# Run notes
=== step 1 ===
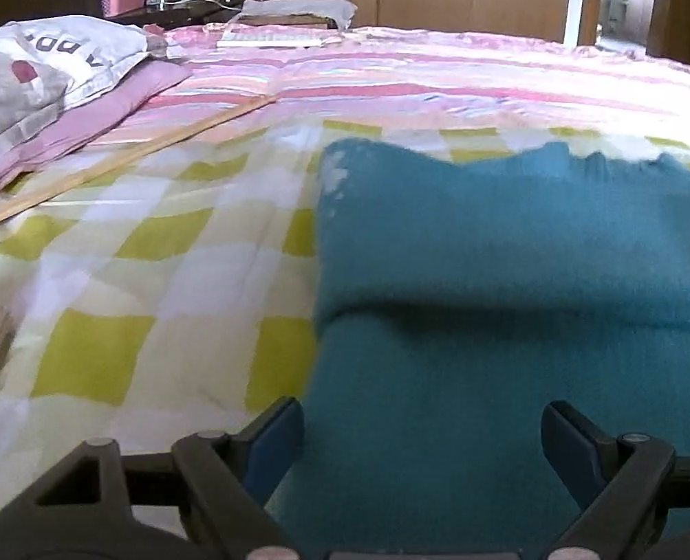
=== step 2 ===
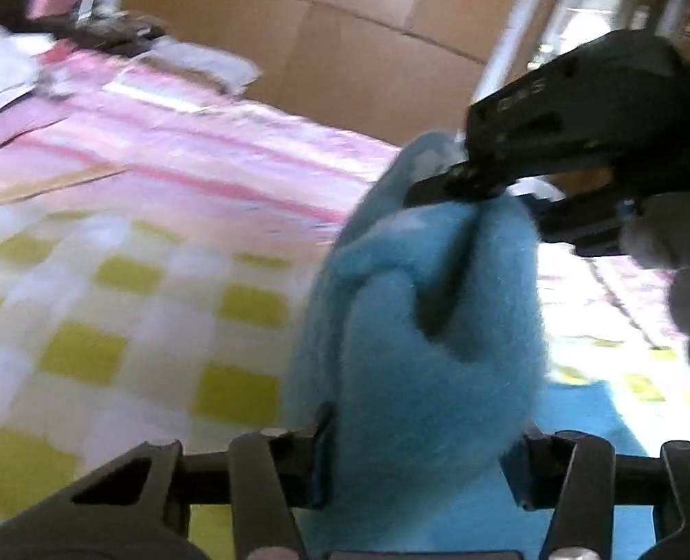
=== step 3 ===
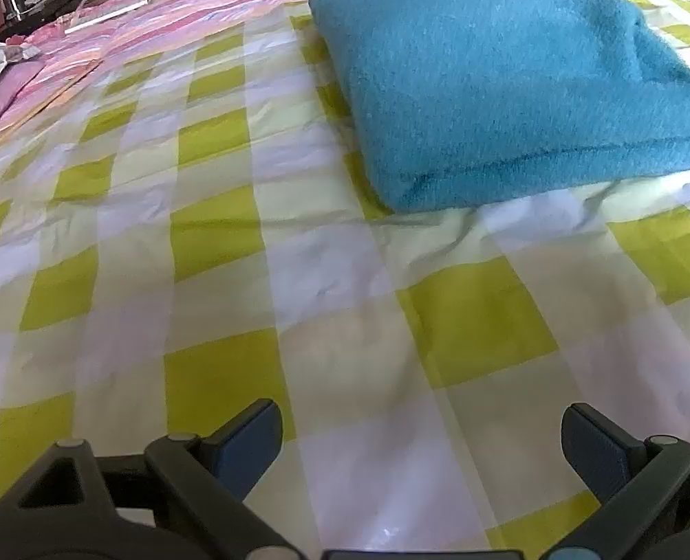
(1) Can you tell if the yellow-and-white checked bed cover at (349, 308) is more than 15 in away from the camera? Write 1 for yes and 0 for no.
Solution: 0
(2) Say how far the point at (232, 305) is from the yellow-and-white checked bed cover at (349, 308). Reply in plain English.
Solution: The distance from the point at (232, 305) to the yellow-and-white checked bed cover at (349, 308) is 2.4 in.
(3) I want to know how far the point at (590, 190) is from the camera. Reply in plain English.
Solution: In this image, the depth of the point at (590, 190) is roughly 9.9 in.
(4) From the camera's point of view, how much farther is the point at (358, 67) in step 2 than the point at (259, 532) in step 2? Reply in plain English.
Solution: The extra depth of the point at (358, 67) in step 2 over the point at (259, 532) in step 2 is 76.6 in.
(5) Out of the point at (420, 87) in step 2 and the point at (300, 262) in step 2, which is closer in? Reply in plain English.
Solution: For the point at (420, 87) in step 2 versus the point at (300, 262) in step 2, closer to the camera is the point at (300, 262) in step 2.
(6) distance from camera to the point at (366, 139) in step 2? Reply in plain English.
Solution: The picture puts the point at (366, 139) in step 2 at a depth of 45.5 in.
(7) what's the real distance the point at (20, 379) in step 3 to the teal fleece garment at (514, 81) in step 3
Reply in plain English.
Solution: From the point at (20, 379) in step 3 to the teal fleece garment at (514, 81) in step 3 it is 12.1 in.
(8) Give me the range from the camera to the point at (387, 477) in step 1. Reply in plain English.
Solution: Measured from the camera, the point at (387, 477) in step 1 is 5.8 in away.
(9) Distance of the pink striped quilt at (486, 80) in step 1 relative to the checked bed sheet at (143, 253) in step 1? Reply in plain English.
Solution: Going straight from the checked bed sheet at (143, 253) in step 1 to the pink striped quilt at (486, 80) in step 1 covers 21.7 in.
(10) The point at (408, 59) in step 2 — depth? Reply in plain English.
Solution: The point at (408, 59) in step 2 is at a depth of 79.1 in.
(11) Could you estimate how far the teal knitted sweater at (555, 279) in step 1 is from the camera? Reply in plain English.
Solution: Seen from the camera, the teal knitted sweater at (555, 279) in step 1 lies at a depth of 7.9 in.
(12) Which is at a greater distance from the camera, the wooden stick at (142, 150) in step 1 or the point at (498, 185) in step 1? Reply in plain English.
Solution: Between the wooden stick at (142, 150) in step 1 and the point at (498, 185) in step 1, the one lying at greater depth is the wooden stick at (142, 150) in step 1.
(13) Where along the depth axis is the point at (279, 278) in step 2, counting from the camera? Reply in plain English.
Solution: Along the camera's viewing axis, the point at (279, 278) in step 2 is 19.0 in out.
